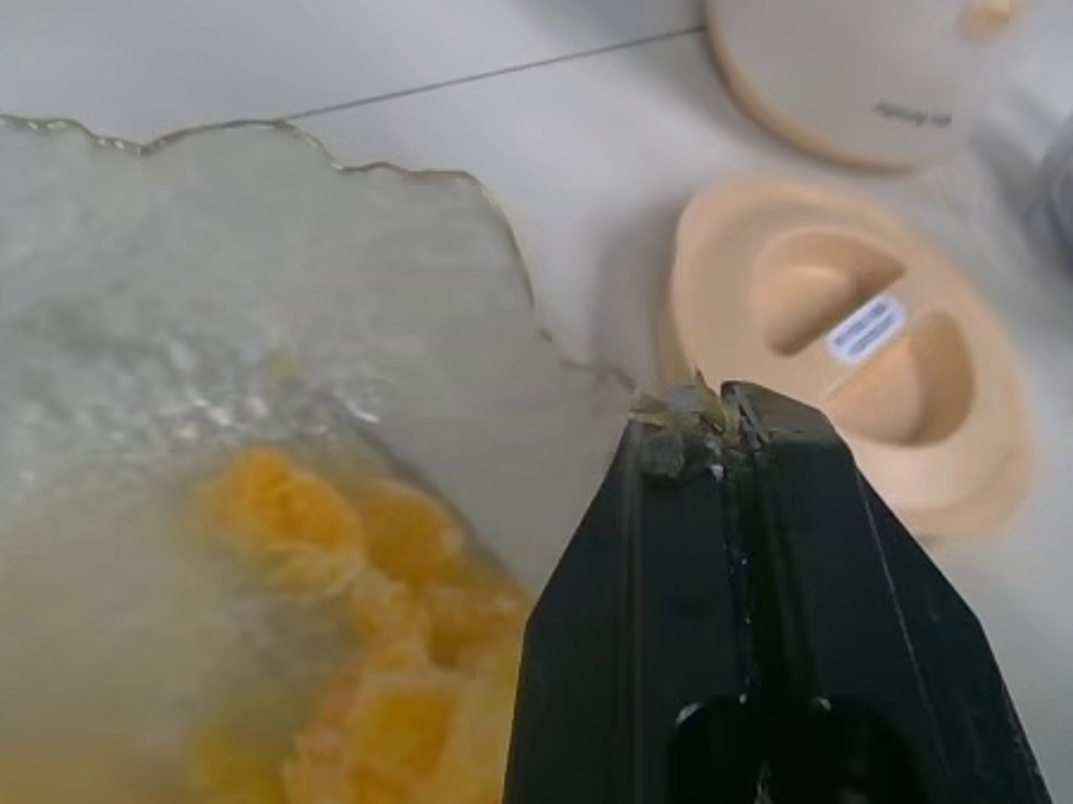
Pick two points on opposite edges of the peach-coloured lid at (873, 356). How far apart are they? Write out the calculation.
Physical span ≈ 13.7 cm
Endpoints: (678, 234), (1031, 455)
Span in the image = √((1031 - 678)² + (455 - 234)²) = 416 px
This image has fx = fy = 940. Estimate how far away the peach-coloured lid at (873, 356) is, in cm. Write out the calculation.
Distance = focal length · physical span / span in the image = 940 · 13.7 / 416 = 31.0 cm
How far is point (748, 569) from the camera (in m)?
0.07
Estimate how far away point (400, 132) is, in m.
0.29
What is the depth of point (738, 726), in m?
0.06
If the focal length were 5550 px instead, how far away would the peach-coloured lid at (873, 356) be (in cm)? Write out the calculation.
Distance = focal length · physical span / span in the image = 5550 · 13.7 / 416 = 182.8 cm
